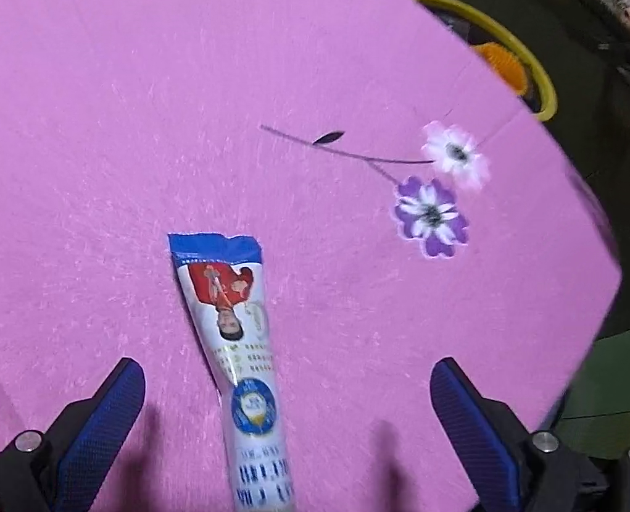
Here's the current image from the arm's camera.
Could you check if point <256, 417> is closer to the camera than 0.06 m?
No
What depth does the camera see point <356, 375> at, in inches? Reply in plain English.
Measured from the camera, point <356, 375> is 6.2 in away.
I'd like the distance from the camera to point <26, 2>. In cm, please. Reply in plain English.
Point <26, 2> has a depth from the camera of 18.7 cm.
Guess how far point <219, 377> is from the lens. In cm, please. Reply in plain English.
Along the camera's viewing axis, point <219, 377> is 12.5 cm out.
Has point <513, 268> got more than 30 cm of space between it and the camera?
No
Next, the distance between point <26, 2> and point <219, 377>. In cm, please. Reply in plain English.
Measured point to point, point <26, 2> and point <219, 377> are 32.4 cm apart.
